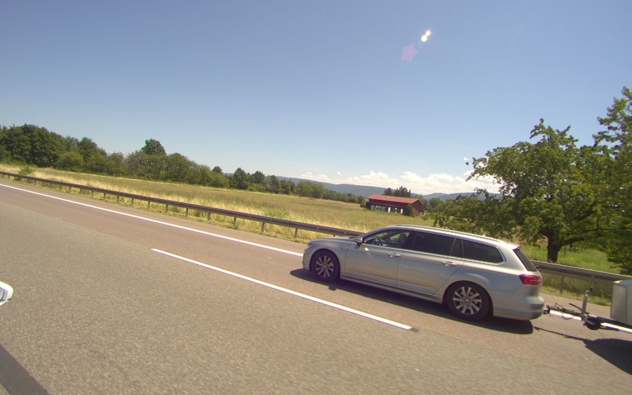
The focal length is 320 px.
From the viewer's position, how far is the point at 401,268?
6016 millimetres

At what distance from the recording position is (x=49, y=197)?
21177mm

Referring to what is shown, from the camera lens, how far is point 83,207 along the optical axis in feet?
55.5

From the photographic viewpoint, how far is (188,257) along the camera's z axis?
25.1ft

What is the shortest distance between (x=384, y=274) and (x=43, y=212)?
1355 cm

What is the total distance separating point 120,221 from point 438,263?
41.1ft

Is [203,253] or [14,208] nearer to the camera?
[203,253]

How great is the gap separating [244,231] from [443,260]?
11.4 meters

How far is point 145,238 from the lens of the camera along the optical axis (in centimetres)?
968

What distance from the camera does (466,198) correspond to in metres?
23.1

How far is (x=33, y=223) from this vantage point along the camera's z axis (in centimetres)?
945

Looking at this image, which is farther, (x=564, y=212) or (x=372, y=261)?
(x=564, y=212)

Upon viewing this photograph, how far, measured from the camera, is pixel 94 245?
763 centimetres

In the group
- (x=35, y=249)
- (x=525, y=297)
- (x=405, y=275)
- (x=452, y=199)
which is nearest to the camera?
(x=525, y=297)

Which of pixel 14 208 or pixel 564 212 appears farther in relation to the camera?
pixel 564 212

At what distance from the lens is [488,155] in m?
19.4

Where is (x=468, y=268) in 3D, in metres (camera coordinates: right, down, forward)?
(2.54, 1.01, 5.46)

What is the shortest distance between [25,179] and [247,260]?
36.7m

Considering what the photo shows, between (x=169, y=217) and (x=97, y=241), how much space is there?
33.7 ft

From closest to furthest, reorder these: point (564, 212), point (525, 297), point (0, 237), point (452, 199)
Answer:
point (525, 297), point (0, 237), point (564, 212), point (452, 199)

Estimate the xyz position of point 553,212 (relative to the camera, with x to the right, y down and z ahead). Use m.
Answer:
(11.56, 0.29, 15.91)

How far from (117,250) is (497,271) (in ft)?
25.4

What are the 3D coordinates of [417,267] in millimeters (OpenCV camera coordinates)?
(1815, 1070, 5884)
